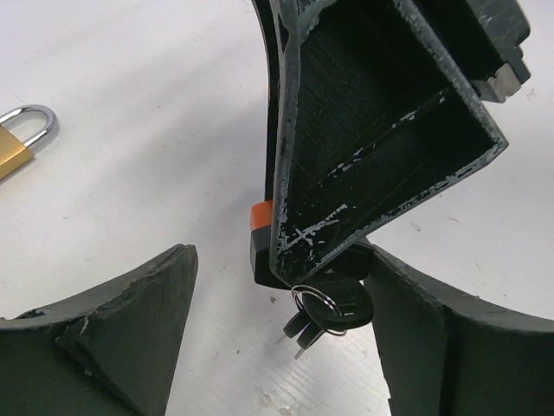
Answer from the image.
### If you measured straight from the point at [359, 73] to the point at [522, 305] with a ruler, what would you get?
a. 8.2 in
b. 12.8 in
a.

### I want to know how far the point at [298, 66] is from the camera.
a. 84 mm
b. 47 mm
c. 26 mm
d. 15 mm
a.

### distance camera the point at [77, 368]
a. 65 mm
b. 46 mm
a.

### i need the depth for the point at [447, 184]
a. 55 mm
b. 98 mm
b.

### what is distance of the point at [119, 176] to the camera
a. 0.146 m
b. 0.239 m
b.

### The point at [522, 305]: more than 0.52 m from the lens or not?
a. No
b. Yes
a.

